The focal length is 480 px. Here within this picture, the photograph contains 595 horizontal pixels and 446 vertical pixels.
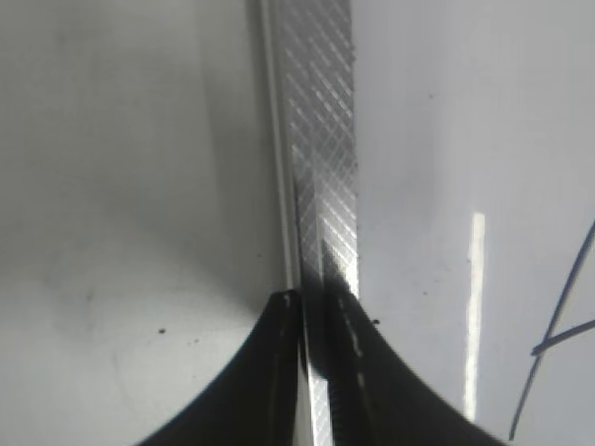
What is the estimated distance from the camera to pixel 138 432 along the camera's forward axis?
0.414 feet

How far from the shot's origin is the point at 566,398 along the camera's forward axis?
0.159 m

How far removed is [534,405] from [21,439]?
0.145 meters

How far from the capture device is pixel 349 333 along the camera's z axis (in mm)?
97

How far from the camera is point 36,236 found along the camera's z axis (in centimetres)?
10.3

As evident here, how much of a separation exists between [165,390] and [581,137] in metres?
0.123

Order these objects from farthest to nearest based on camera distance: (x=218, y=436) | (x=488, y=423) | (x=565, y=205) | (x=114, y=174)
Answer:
(x=488, y=423) > (x=565, y=205) > (x=114, y=174) > (x=218, y=436)

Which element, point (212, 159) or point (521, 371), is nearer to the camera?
point (212, 159)

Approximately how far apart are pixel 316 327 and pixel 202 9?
0.247ft

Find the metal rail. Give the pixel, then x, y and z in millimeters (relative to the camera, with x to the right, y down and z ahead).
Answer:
(320,178), at (5, -10, 106)

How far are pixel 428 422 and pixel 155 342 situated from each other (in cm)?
7.2

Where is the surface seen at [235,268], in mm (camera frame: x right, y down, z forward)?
(-15, 11, 117)

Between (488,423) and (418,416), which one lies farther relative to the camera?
(488,423)

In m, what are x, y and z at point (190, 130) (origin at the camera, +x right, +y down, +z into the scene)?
(-0.023, -0.020, 0.102)

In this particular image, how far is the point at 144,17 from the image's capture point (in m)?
0.092

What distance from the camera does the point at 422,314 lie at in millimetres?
131

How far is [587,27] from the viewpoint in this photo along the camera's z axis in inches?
4.45

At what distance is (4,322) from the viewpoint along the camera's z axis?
10.8 cm
